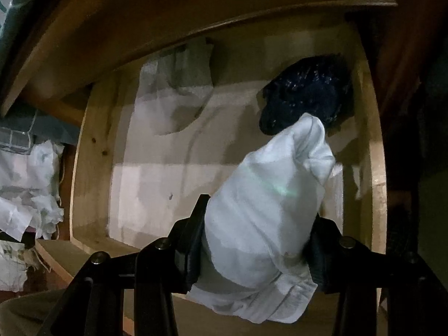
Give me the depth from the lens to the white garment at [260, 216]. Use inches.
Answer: It's 3.4 inches away.
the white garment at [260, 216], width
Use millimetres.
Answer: Best guess: 46 millimetres.
